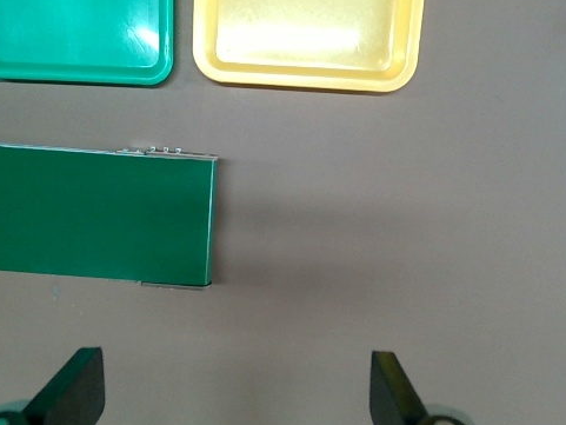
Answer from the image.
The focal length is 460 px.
is the point at 91,111 nearer to camera compared to the point at 555,358
Yes or no?
Yes
Could you work out the distance between the point at 391,15 and the point at 160,92?
roughly 29.7 centimeters
Tell me the distance from the viewpoint to the point at 391,15.
The camera is 54.4 centimeters from the point at 391,15.
What's the length of the vector from the point at 214,247 to the point at 555,358?
approx 50.1 centimeters
How far is the point at 255,145 to the point at 91,111?
Roughly 21.1 centimeters in a straight line.
Range to the point at 160,92?
It's about 55.7 centimeters away.
What is the distance between the camera and the point at 490,154?
Roughly 58.6 centimeters.
Depth reading at the point at 255,145?
It's 57.5 centimeters away.
